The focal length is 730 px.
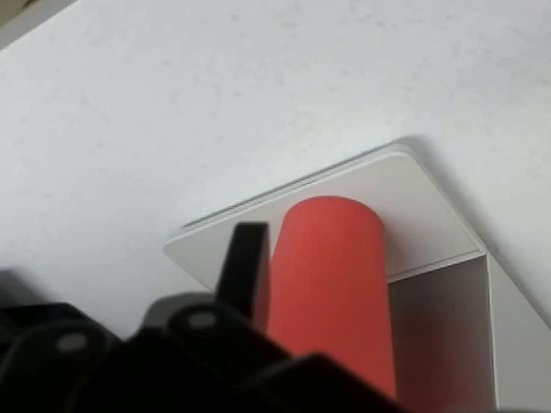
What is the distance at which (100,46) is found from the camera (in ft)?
1.278

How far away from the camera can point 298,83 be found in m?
0.385

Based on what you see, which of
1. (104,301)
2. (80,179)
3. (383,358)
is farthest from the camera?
(104,301)

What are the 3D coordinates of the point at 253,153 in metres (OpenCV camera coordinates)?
(-0.012, -0.031, 0.428)

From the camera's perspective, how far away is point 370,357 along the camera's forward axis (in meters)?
0.343

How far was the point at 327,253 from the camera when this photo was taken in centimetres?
37.9

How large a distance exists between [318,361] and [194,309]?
27mm

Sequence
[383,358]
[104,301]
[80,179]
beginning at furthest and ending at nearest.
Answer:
1. [104,301]
2. [80,179]
3. [383,358]

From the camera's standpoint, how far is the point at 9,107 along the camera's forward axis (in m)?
0.432

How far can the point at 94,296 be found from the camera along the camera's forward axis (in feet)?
1.864

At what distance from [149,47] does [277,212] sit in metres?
0.119

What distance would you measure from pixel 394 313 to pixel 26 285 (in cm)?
28.7

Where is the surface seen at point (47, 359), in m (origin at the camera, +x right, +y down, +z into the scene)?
(-0.032, 0.021, 0.107)

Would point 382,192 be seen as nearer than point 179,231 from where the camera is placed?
Yes

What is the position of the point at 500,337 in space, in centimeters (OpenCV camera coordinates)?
(14.2, 8.3, 45.7)

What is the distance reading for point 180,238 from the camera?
460mm

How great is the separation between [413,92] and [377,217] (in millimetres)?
80

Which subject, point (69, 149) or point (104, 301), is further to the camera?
point (104, 301)

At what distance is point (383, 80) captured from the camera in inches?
14.73

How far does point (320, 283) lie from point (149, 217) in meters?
0.165

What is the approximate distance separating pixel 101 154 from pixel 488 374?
256mm

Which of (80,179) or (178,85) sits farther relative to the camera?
(80,179)

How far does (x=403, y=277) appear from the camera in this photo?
1.496 feet
